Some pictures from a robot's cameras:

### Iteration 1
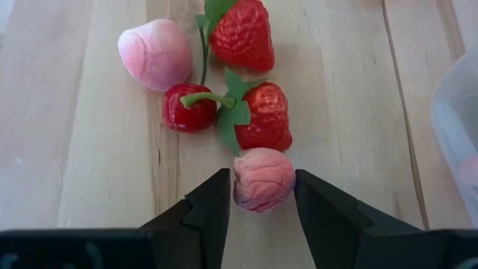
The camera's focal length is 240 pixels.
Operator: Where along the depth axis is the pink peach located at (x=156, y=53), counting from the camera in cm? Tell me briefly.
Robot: Close to 10 cm.
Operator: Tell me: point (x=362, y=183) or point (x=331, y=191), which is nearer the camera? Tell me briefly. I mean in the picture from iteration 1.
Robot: Point (x=331, y=191) is nearer.
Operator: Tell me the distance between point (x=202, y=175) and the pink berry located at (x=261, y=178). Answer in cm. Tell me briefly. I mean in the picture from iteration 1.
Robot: The distance is about 3 cm.

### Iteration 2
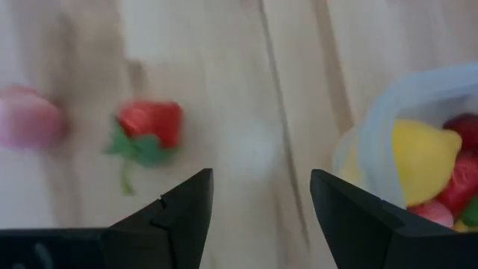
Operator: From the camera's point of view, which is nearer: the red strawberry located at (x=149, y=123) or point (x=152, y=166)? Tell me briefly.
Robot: The red strawberry located at (x=149, y=123) is closer to the camera.
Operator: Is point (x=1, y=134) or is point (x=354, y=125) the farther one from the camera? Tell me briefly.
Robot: I think point (x=354, y=125).
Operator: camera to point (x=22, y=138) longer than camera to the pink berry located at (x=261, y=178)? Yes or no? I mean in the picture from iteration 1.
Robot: yes

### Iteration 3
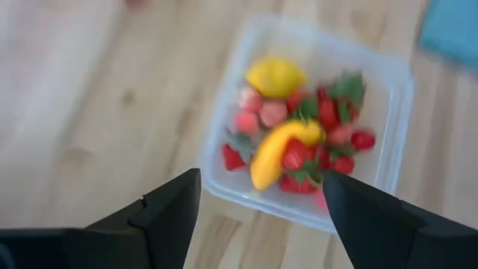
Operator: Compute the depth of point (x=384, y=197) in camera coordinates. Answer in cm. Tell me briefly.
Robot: About 8 cm.
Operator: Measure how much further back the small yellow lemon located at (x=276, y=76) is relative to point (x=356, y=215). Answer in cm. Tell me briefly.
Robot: That's about 17 cm.

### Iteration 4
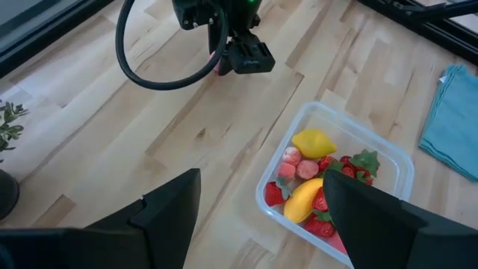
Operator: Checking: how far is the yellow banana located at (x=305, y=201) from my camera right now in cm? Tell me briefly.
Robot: Looks like 30 cm.
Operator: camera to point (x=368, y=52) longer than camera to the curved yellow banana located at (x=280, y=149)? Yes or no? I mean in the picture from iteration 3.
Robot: yes
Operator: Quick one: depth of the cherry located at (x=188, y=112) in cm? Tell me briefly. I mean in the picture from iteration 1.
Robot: Approximately 10 cm.
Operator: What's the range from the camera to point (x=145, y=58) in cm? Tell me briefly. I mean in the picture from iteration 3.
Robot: 27 cm or so.
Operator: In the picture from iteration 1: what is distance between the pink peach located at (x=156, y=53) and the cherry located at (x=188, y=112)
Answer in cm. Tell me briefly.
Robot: Straight line: 3 cm.
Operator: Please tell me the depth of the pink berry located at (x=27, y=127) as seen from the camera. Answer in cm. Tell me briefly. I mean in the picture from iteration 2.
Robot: The pink berry located at (x=27, y=127) sits about 11 cm away.
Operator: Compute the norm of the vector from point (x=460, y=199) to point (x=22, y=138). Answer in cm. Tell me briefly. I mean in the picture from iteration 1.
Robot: Around 22 cm.
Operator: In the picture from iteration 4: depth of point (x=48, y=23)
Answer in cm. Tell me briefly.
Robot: The camera is 37 cm from point (x=48, y=23).
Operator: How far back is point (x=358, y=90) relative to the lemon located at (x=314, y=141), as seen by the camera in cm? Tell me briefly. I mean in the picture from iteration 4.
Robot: 10 cm.
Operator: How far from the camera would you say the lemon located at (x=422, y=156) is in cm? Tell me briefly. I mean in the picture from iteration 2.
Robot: Approximately 11 cm.
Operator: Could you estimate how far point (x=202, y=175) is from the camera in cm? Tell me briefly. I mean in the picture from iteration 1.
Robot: It's about 12 cm away.
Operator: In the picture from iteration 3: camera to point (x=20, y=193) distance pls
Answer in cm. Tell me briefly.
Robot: The depth is 23 cm.
